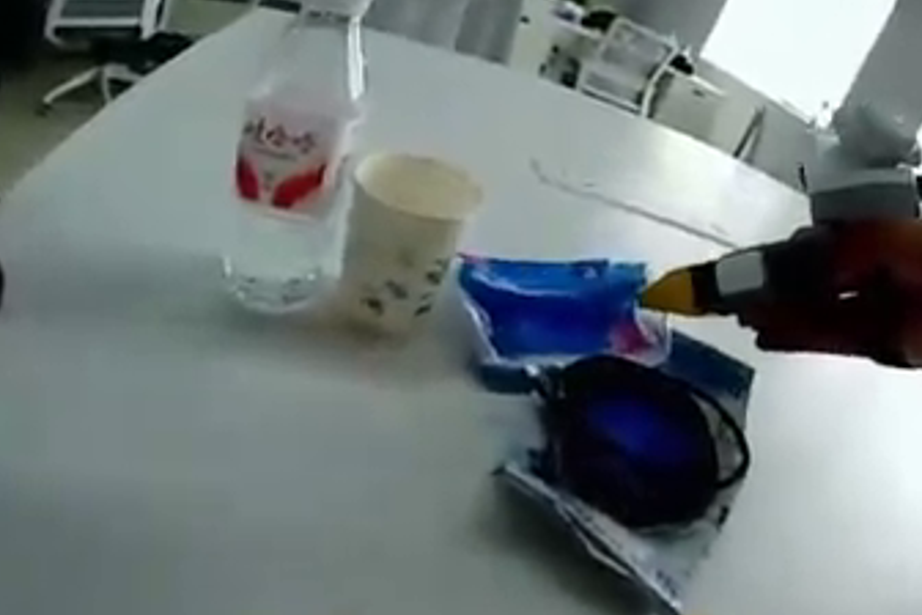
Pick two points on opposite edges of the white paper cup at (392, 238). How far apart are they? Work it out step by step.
Real size ≈ 5.3 cm
Edges: (349, 220), (450, 263)
Size in pixels = √((450 − 349)² + (263 − 220)²) = 110 px
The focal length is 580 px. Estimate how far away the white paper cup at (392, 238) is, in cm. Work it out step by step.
Distance = focal length × real size ÷ size in pixels = 580 × 5.3 ÷ 110 = 27.9 cm
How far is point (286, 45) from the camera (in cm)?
19.9
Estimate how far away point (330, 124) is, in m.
0.220
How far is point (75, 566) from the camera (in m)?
0.149
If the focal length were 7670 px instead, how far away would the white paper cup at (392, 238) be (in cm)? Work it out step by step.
Distance = focal length × real size ÷ size in pixels = 7670 × 5.3 ÷ 110 = 369.6 cm
